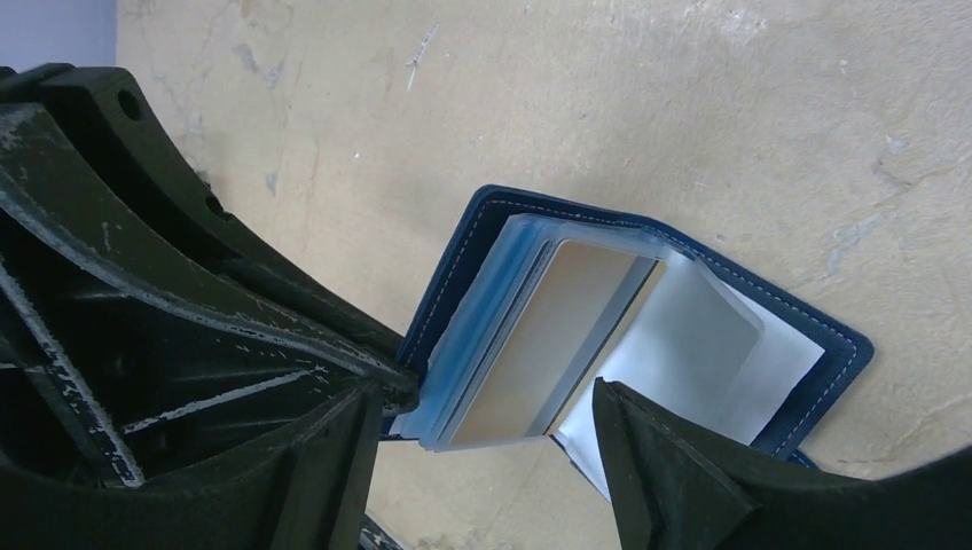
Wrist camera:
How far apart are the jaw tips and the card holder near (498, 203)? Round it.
5 cm
